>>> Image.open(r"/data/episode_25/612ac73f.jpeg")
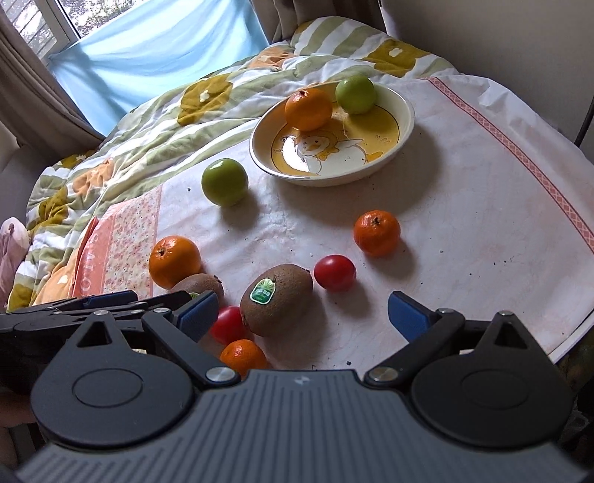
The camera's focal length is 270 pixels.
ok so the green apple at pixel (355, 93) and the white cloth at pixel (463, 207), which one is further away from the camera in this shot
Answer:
The green apple
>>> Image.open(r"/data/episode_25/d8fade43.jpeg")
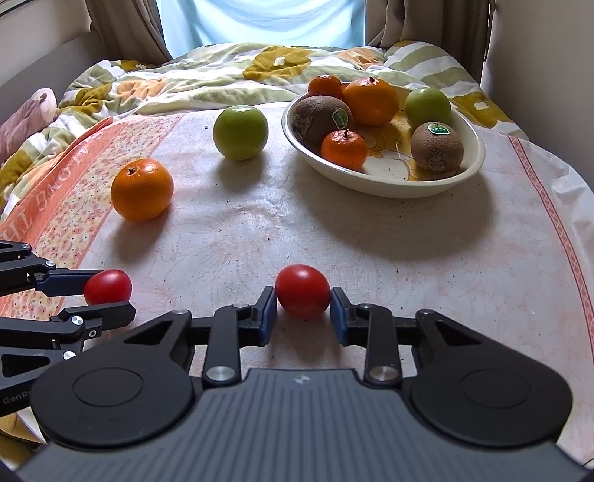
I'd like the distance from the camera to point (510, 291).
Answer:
0.159 meters
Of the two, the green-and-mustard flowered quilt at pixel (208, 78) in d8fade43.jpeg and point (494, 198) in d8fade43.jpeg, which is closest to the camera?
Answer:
Point (494, 198) in d8fade43.jpeg
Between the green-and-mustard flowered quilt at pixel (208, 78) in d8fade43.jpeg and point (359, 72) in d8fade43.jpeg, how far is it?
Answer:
0.552 meters
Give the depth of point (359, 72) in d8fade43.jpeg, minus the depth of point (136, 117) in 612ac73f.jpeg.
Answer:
-0.336 meters
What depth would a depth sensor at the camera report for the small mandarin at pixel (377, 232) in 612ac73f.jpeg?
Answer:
0.217 meters
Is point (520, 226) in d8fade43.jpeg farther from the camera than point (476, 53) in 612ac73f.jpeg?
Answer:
No
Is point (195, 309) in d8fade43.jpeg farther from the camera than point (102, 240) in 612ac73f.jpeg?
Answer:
No
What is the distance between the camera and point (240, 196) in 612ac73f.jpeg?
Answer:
0.311 meters
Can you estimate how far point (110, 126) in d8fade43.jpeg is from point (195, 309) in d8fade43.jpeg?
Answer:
0.400 meters
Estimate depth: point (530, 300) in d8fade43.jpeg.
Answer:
0.151 meters
